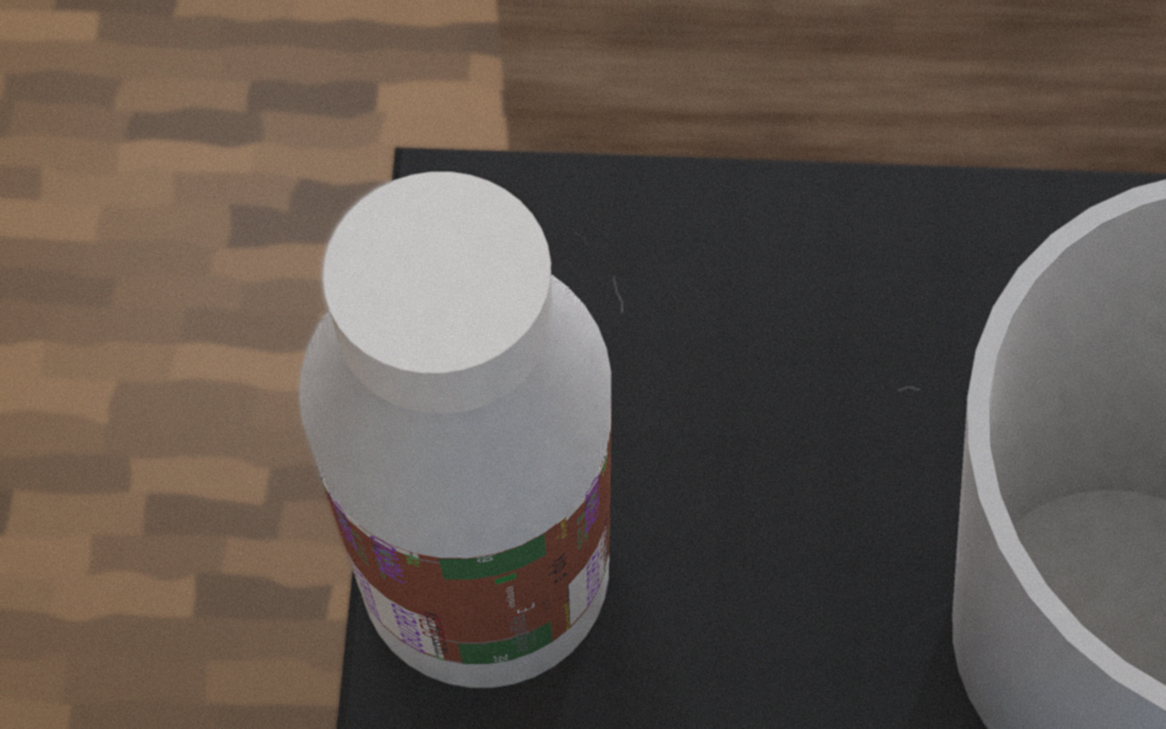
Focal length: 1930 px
The distance of the bottle located at x=462, y=430 from the surface at x=431, y=477 is about 10 millimeters.
The camera sees the surface at x=158, y=282 at a depth of 1315 millimeters.
distance from the surface at x=158, y=282 to the surface at x=594, y=597 is roughly 1020 millimeters
The distance from the camera to the bottle located at x=462, y=430 is 264 millimeters.
The Euclidean distance from the surface at x=384, y=558 to the surface at x=130, y=583 measures 967 millimeters.
The estimated distance from the surface at x=144, y=181 to the surface at x=526, y=627 is 1082 millimeters.
Comparing how far the surface at x=130, y=583 and the surface at x=594, y=597 are from the camera, the nearer is the surface at x=594, y=597.
Measured from the camera, the surface at x=431, y=477 is 269 millimeters away.
